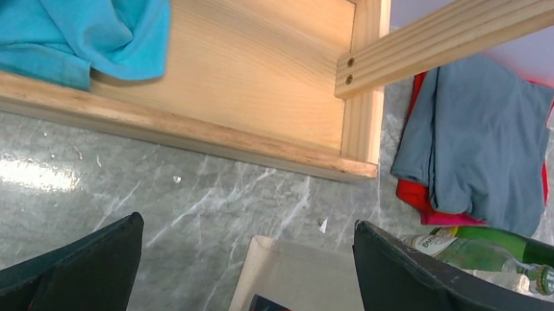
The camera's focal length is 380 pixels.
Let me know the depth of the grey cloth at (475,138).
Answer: ~485mm
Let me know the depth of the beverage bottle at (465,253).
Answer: ~402mm
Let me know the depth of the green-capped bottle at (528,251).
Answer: ~411mm
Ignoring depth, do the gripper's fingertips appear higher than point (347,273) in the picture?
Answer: yes
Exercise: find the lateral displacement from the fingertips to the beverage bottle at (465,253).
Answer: right: 224mm
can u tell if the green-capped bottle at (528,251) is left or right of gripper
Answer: right
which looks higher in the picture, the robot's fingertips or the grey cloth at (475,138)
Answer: the grey cloth at (475,138)
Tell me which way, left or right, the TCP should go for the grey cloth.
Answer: right
